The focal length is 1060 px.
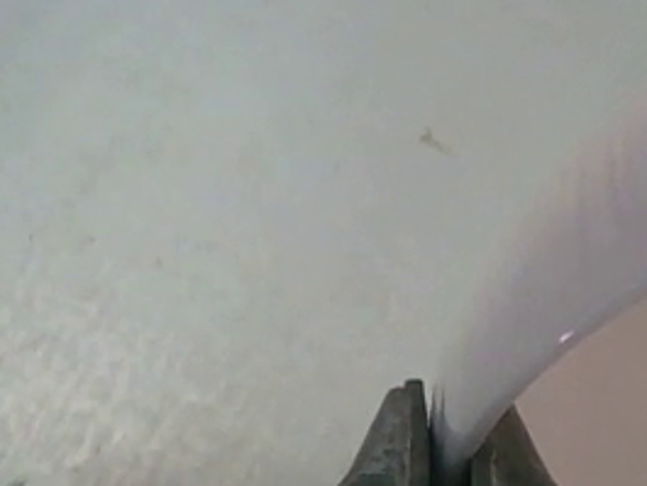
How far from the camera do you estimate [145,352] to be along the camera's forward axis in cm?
22.8

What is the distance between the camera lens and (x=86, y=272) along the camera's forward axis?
0.750 feet

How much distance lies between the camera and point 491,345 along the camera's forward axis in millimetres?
115

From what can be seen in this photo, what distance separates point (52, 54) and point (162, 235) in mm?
42

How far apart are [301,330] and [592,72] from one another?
0.08 metres

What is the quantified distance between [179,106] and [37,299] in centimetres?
5.3

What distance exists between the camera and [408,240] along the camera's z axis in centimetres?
20.8

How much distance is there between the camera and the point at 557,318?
108 millimetres

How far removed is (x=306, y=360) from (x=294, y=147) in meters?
0.04

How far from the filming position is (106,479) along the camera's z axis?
0.779ft

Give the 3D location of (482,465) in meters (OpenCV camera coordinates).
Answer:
(0.017, 0.023, 0.109)

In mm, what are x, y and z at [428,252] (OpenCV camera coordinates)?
(21, 2, 207)

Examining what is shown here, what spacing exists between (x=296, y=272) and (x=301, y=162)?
0.073 feet

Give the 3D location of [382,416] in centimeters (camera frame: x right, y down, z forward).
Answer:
(0.8, 2.1, 13.0)

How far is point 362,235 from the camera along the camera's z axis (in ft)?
0.69

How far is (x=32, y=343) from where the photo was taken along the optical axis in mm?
235

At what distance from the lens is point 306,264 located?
0.21 m
